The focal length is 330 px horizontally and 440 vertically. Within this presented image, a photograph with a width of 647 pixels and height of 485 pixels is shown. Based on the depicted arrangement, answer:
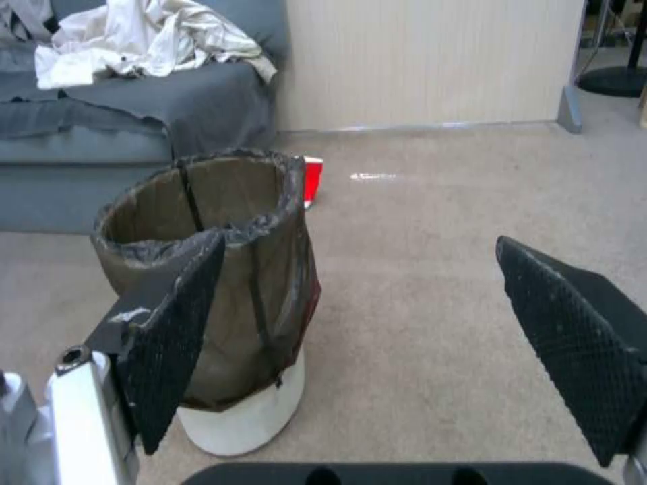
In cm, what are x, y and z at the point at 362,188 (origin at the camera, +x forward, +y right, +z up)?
(101.1, 11.9, 13.3)

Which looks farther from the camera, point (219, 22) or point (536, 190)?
point (219, 22)

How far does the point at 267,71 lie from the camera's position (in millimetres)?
1161

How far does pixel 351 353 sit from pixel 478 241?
396 mm

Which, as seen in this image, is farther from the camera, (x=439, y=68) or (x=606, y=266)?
(x=439, y=68)

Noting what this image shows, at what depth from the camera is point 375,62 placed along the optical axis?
1330mm

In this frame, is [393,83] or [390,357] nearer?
[390,357]

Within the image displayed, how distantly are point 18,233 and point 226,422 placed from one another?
1.008 meters

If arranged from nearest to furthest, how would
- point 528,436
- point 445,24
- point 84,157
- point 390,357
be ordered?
1. point 528,436
2. point 390,357
3. point 84,157
4. point 445,24

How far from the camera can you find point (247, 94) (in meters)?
1.060

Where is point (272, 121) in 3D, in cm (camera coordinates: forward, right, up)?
(137.5, -21.0, 39.3)

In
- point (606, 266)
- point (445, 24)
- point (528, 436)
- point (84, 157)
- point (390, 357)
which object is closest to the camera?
point (528, 436)

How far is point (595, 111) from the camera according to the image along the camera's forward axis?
1361 mm

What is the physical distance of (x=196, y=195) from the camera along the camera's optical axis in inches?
19.74

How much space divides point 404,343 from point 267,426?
0.244 metres

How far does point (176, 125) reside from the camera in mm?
737

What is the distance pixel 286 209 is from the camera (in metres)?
0.354

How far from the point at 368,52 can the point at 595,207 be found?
2.854ft

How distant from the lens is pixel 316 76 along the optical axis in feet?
4.530

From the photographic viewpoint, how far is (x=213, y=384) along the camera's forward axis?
0.365 m

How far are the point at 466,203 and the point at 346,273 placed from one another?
0.404 m

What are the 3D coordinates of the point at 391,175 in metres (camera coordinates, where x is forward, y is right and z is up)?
(1.060, 0.218, 0.173)

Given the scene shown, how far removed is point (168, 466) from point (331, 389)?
0.762 ft
